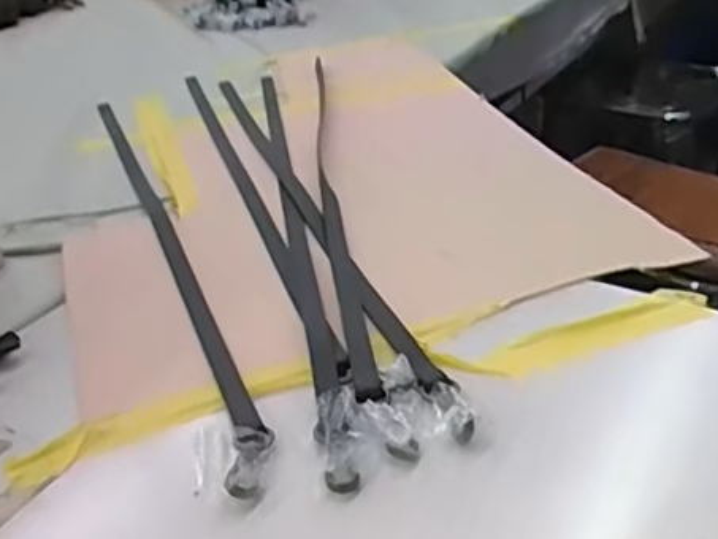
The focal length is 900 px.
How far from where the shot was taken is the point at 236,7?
1284mm

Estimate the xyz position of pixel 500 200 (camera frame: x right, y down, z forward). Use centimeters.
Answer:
(11.6, -5.7, 73.8)

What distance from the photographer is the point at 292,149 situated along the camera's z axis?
2.878 feet

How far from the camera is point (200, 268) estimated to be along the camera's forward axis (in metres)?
0.687

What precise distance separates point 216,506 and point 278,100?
0.626 metres

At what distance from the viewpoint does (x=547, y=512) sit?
48.9cm

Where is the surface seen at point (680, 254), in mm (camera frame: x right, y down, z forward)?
(231, -11, 644)

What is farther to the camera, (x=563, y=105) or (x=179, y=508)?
(x=563, y=105)

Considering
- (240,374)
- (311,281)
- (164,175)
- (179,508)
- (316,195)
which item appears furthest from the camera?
(164,175)

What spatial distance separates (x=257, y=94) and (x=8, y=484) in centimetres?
62.6

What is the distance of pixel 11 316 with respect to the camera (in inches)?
25.62

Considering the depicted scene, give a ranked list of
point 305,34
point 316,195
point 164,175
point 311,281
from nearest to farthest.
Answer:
point 311,281 → point 316,195 → point 164,175 → point 305,34

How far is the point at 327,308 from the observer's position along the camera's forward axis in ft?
1.995

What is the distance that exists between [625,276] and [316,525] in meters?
0.286

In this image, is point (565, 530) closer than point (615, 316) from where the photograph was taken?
Yes

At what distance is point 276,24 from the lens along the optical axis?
1.273 metres

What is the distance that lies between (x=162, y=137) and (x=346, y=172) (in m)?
0.271

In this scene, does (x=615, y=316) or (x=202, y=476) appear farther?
(x=615, y=316)

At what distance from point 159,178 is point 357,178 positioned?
20.6 centimetres

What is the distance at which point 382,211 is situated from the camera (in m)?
0.738

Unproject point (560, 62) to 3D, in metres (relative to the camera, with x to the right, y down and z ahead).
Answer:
(0.307, -0.316, 1.369)

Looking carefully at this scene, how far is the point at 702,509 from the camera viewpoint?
48.9 cm

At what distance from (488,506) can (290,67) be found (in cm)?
72.0
